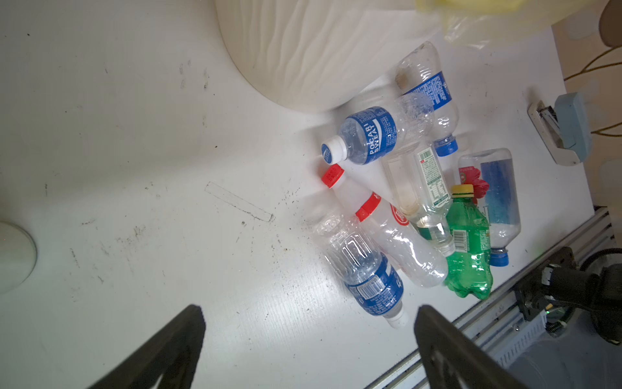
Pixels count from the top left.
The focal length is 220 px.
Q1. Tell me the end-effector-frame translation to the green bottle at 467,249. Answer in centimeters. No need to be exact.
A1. You'd move 23 cm right, 12 cm down and 19 cm forward.

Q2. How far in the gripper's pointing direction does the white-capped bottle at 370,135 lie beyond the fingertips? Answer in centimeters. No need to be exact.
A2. Something like 19 cm.

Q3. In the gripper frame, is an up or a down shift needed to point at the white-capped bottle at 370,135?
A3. You'd move up.

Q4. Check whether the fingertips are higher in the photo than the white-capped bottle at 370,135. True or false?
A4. False.

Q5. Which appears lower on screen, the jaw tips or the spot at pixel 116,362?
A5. In the shot, the spot at pixel 116,362 appears lower than the jaw tips.

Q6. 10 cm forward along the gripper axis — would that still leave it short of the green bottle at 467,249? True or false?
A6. true

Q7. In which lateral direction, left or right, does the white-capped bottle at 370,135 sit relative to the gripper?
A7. Going by the photo, right.

